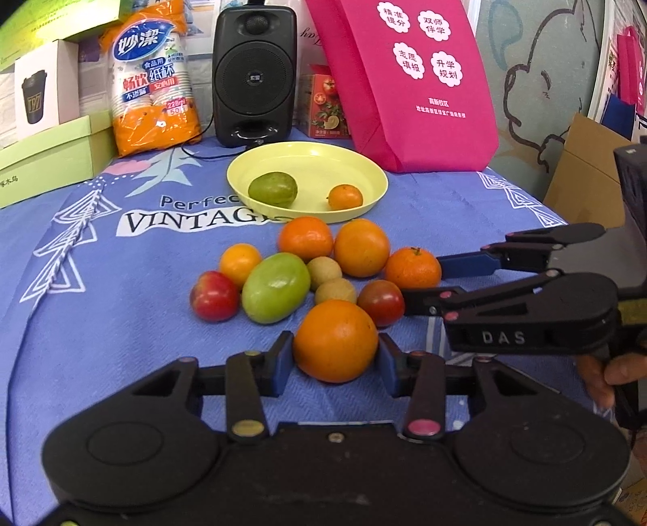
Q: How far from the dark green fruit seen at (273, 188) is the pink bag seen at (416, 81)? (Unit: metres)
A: approximately 0.315m
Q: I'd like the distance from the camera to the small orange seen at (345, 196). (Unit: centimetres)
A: approximately 28.2cm
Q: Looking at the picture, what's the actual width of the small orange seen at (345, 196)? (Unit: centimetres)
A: approximately 3.4cm
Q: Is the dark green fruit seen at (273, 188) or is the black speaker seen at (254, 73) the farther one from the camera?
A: the black speaker
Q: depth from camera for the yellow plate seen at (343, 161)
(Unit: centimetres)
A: approximately 39.0cm
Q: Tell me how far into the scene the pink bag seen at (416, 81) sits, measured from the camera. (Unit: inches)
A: approximately 15.7in
